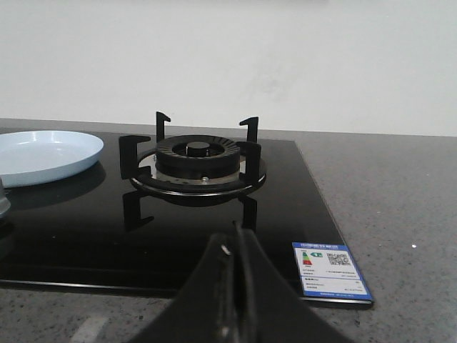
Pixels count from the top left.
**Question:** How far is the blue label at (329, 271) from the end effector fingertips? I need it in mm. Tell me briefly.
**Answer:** Roughly 175 mm.

